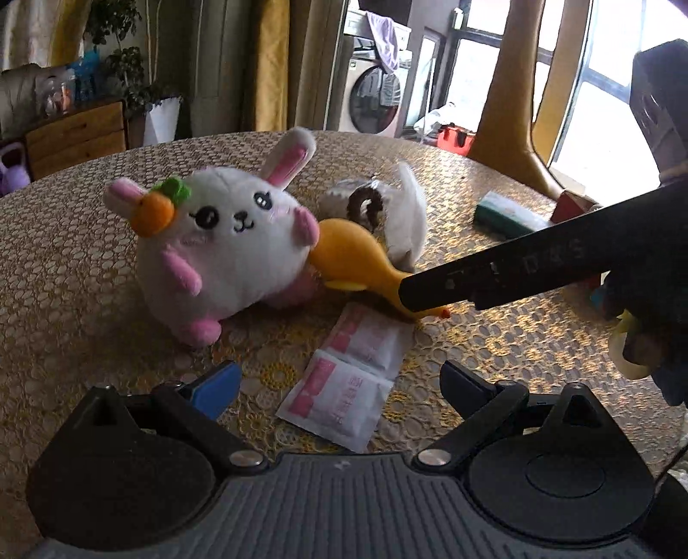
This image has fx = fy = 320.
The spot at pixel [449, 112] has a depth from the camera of 2373 mm.
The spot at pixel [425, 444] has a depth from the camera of 154 mm.
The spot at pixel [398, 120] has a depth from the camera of 2126 mm.
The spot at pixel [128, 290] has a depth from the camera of 204 mm.
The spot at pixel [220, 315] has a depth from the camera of 173 mm.
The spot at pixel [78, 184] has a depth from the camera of 326 mm.
